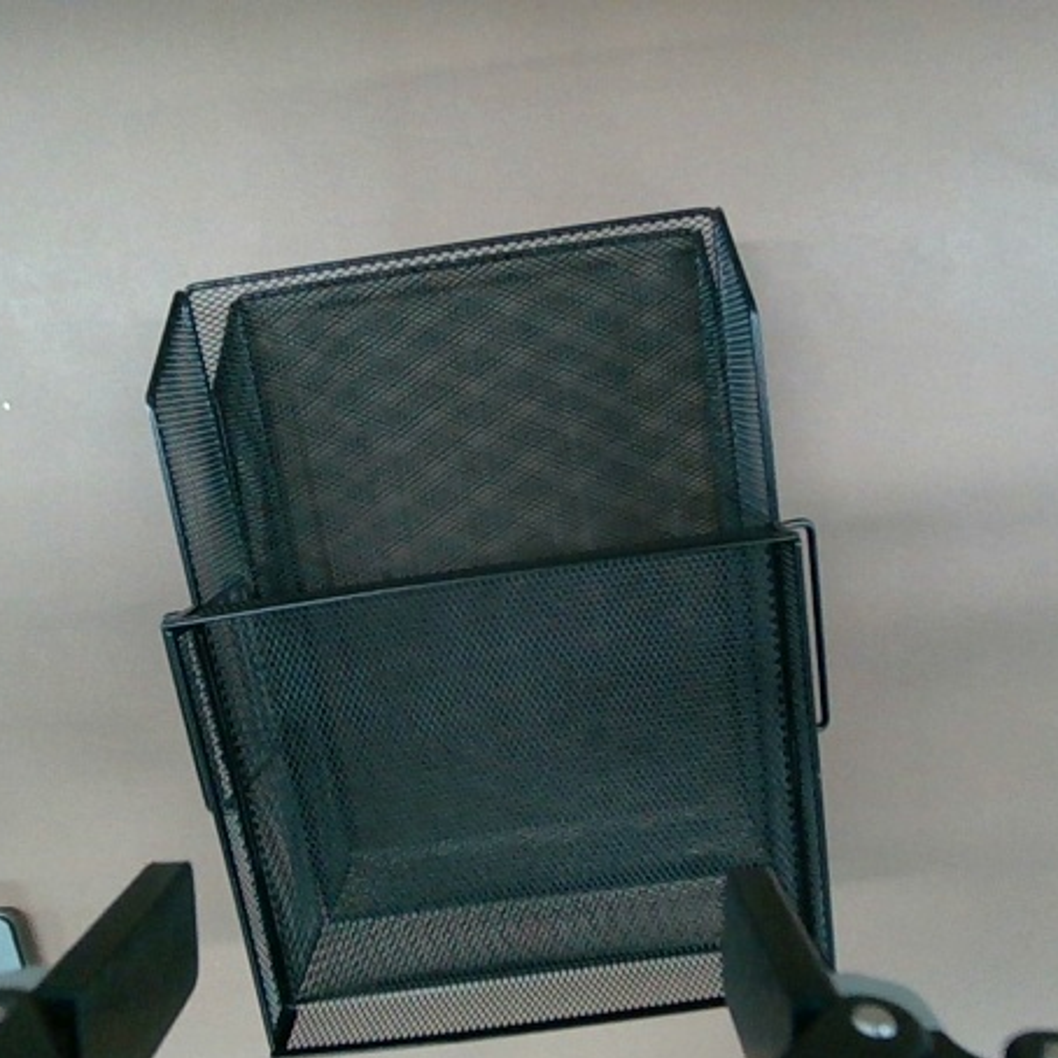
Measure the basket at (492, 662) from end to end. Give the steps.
Physical span ~ 37.1 cm
Edges: (435, 250), (546, 1025)
Span in the image = sqrt((546 - 435)**2 + (1025 - 250)**2) = 783 px
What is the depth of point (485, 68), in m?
0.445
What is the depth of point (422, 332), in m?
0.470
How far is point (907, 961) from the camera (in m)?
0.545
